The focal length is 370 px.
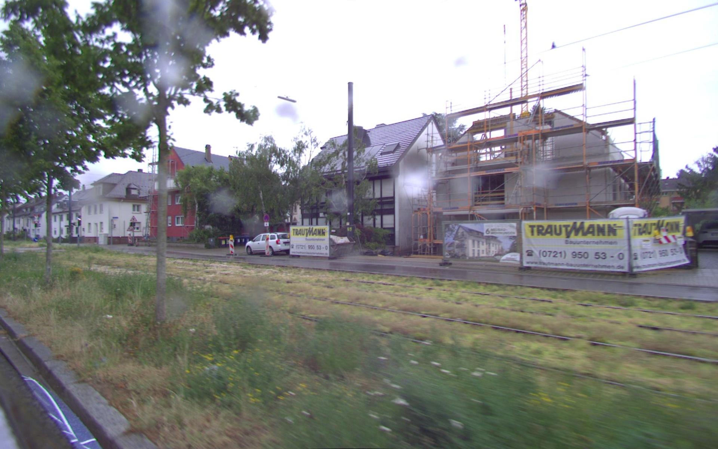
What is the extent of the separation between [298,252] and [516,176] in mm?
14323

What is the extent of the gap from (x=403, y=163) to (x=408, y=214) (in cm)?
394

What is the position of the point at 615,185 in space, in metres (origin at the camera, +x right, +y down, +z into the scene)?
(15.78, -2.21, 22.45)

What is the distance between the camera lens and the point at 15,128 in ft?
26.6

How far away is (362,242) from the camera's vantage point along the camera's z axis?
25.4m

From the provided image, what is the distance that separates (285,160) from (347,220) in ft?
23.0

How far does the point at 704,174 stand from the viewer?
211 ft

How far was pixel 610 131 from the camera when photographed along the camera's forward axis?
2124 centimetres

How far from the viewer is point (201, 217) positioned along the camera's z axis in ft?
130

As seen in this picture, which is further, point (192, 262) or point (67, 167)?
point (192, 262)

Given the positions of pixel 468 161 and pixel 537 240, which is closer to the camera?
pixel 537 240

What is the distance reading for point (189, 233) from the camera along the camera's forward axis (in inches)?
1626

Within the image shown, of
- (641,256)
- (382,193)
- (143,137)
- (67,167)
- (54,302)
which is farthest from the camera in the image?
(382,193)

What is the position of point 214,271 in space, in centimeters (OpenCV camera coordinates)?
(-583, 196, 1569)

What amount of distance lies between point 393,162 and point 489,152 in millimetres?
7819

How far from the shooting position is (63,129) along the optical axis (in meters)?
8.46

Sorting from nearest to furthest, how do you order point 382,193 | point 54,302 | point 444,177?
point 54,302
point 444,177
point 382,193

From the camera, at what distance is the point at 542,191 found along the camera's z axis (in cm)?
2231

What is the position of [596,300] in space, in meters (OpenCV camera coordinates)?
(5.22, 1.61, 8.01)

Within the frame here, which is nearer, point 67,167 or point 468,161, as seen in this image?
point 67,167

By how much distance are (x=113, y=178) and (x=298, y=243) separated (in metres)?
51.5

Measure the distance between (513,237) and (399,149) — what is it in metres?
16.7

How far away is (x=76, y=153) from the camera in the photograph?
8.51 meters
